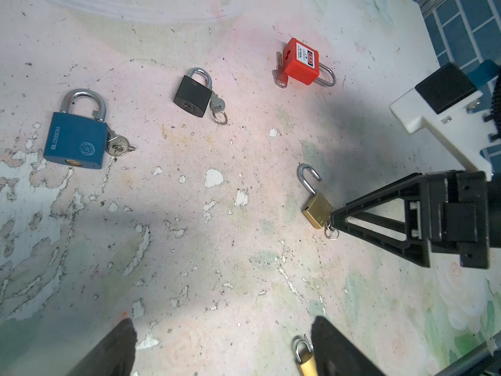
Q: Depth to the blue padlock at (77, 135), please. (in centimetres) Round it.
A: The blue padlock at (77, 135) sits about 16 centimetres away.
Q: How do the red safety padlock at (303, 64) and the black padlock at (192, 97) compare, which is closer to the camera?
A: The black padlock is closer.
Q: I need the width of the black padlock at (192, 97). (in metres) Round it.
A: It measures about 0.03 metres.
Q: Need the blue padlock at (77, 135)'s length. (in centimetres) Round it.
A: That's around 7 centimetres.
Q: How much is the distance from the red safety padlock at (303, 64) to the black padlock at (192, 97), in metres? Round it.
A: Approximately 0.17 metres.
